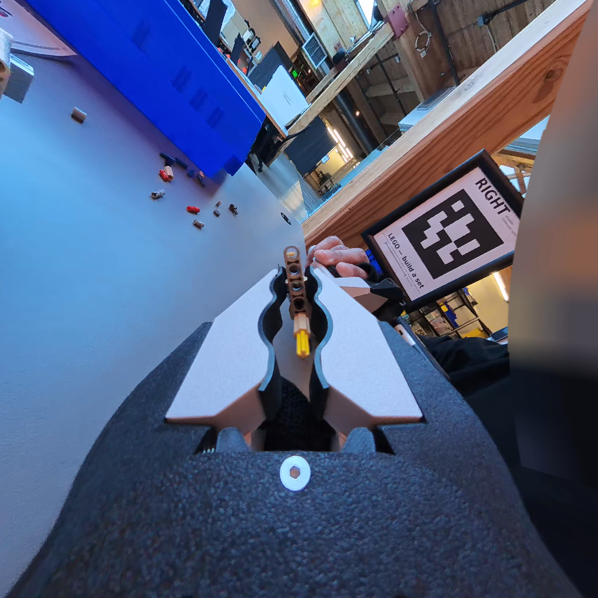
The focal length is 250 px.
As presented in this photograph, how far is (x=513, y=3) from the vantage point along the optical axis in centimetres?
270.7

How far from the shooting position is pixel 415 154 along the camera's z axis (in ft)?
2.303

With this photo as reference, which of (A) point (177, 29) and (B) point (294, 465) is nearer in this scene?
(B) point (294, 465)

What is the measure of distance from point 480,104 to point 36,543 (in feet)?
3.170

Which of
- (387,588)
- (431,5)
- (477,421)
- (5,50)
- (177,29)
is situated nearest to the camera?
(387,588)

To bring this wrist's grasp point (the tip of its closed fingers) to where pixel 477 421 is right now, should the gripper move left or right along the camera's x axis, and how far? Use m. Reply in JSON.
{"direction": "right", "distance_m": 0.045}

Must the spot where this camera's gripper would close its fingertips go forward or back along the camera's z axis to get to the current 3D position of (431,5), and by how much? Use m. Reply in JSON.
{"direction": "forward", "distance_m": 3.160}

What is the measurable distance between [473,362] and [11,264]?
492 millimetres

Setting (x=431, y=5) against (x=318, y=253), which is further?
(x=431, y=5)

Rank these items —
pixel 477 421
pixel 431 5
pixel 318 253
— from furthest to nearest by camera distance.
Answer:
pixel 431 5, pixel 318 253, pixel 477 421

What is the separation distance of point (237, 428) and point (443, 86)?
6161 millimetres

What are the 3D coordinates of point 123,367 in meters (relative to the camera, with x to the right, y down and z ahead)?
(-0.088, 0.034, 0.126)

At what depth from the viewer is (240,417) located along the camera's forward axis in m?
0.066

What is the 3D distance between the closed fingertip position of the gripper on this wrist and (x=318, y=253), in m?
0.065

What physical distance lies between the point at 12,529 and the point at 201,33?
1.918 feet

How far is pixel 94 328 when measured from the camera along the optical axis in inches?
4.96

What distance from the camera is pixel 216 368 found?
0.077m

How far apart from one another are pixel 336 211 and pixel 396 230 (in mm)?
233

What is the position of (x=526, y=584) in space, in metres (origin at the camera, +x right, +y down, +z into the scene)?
(0.034, 0.043, 0.038)

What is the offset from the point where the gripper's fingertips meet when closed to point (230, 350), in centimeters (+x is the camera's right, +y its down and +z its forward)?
(-2.3, 3.2, -7.0)

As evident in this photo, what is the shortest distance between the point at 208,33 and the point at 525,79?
9.712ft

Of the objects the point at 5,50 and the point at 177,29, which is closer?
the point at 5,50

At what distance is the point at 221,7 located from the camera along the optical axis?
2.316 meters

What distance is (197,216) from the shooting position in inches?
10.61

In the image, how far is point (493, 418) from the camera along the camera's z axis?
0.927ft

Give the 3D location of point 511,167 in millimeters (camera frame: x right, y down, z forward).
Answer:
(3476, -2152, 4103)

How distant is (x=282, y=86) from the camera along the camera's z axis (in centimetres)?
332.1
